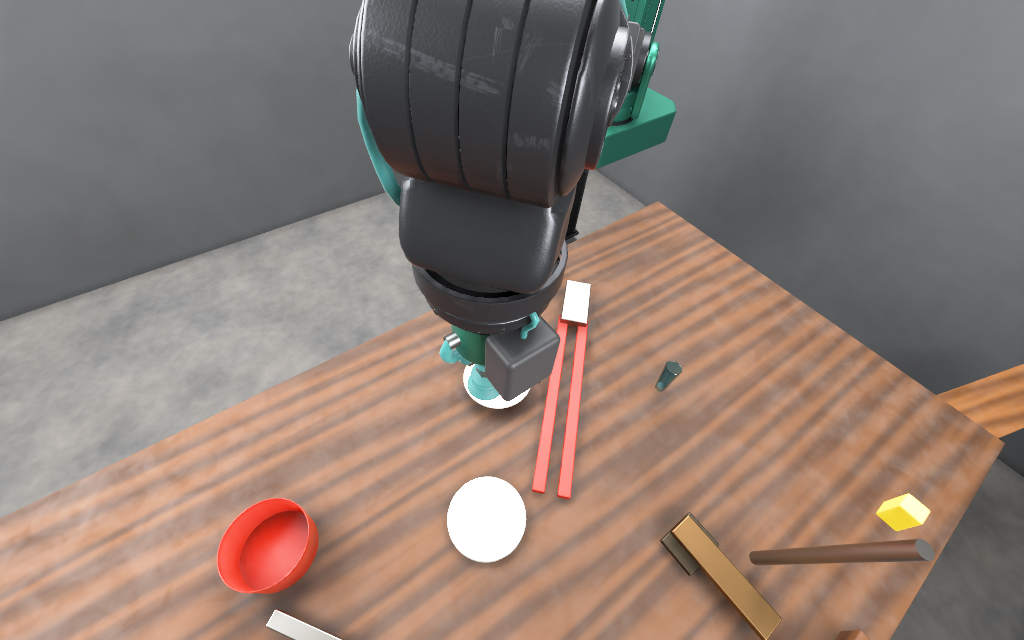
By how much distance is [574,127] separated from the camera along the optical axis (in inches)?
4.20

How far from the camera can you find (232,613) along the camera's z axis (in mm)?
479

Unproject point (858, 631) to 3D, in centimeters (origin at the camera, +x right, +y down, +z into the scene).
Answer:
(39.9, 35.8, 47.9)

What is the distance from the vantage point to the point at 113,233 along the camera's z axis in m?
1.647

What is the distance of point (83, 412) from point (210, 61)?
1.295 meters

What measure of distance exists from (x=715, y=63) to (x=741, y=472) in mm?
1765

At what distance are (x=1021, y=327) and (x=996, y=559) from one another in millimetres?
739

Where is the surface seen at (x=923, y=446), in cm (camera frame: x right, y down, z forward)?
(65.6, 20.2, 66.3)

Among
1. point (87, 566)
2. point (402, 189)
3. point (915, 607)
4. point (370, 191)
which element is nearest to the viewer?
point (402, 189)

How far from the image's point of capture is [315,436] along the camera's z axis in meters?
0.611

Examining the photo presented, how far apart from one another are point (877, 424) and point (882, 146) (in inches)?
48.65

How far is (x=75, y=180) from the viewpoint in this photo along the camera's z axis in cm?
147.3

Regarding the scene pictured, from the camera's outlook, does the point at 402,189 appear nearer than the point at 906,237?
Yes

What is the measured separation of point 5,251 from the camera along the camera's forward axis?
1488 millimetres

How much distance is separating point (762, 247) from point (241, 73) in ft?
7.409

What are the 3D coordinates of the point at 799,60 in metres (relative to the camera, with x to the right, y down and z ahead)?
(1.028, -0.928, 1.488)

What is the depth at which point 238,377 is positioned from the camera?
1.537 meters

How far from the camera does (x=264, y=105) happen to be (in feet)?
5.457

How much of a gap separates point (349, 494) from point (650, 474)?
1.395 ft

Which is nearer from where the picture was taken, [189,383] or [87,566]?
[87,566]

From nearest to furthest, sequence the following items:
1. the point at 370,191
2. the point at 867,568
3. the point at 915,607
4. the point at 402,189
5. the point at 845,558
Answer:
the point at 402,189 → the point at 845,558 → the point at 867,568 → the point at 915,607 → the point at 370,191

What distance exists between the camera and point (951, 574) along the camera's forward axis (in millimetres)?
1282

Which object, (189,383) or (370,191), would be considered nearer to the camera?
(189,383)
